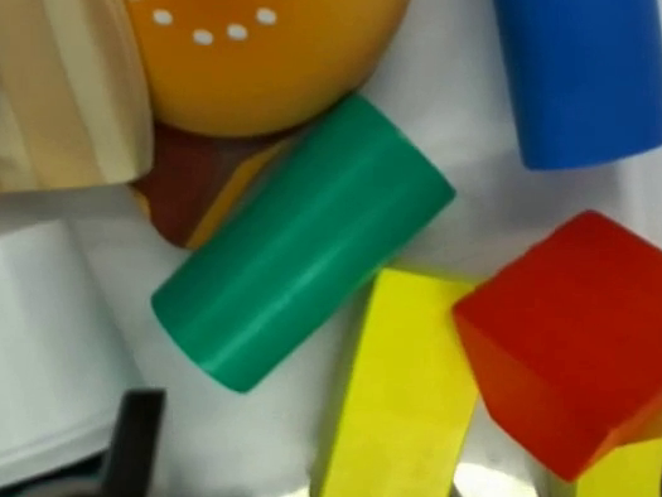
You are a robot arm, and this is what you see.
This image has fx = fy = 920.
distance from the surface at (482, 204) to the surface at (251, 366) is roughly 70 millimeters
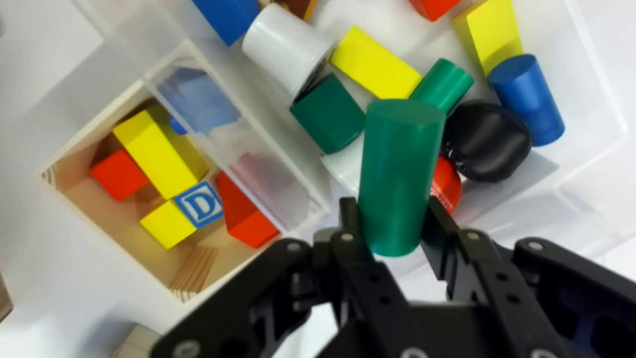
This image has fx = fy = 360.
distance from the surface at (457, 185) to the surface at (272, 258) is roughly 186 millimeters
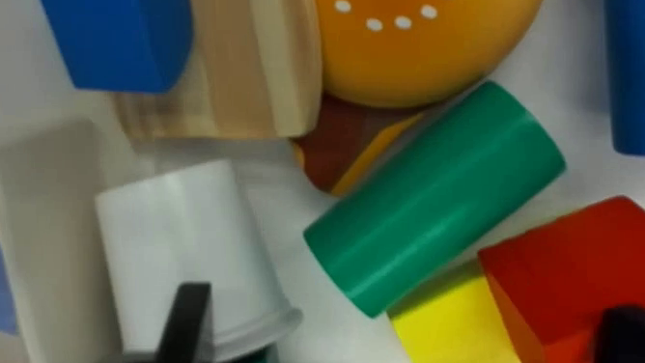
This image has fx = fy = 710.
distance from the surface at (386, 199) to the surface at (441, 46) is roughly 37 millimeters
